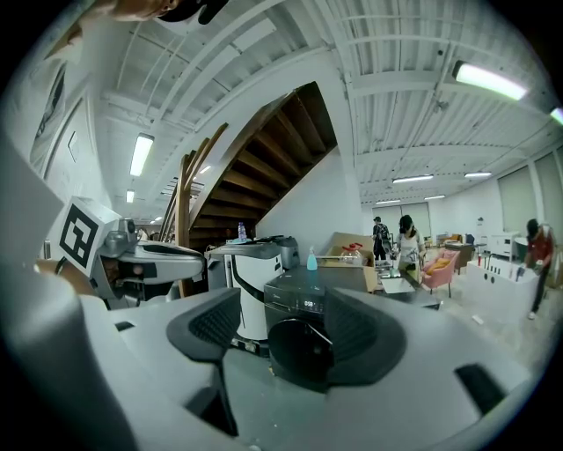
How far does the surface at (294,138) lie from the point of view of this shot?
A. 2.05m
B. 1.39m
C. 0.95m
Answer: B
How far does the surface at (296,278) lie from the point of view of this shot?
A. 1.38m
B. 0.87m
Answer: B
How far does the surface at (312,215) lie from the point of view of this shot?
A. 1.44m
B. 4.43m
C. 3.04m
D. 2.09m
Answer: D
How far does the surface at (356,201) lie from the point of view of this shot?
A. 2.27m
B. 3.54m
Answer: A
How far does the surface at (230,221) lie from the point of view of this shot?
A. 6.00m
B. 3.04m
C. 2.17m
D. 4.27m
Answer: C
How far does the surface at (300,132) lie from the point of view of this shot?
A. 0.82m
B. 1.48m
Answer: B
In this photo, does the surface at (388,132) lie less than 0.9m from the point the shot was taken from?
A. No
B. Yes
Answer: A
